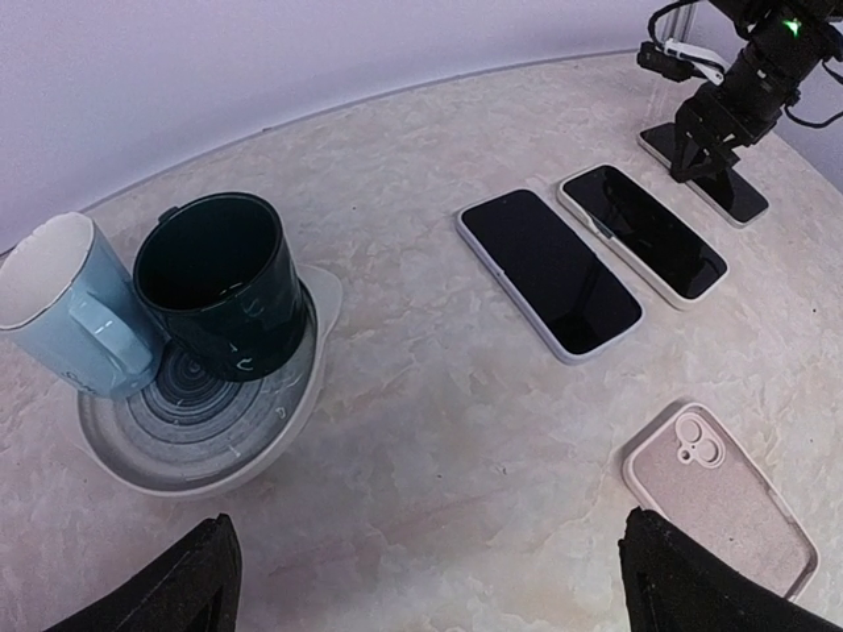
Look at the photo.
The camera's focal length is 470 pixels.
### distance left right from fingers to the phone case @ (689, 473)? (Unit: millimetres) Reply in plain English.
In the left-right direction, the phone case @ (689, 473) is displaced from the claw by 163 millimeters right.

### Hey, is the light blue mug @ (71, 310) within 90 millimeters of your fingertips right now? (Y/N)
N

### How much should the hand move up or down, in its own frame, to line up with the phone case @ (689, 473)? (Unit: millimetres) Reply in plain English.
The gripper's vertical error to the phone case @ (689, 473), expressed in its own frame, is 106 millimeters down.

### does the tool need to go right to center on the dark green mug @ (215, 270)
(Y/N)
N

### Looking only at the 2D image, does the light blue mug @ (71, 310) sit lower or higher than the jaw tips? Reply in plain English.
The light blue mug @ (71, 310) is higher in the 2D image.

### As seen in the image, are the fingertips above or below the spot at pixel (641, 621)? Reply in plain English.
In the image, the fingertips are above the spot at pixel (641, 621).

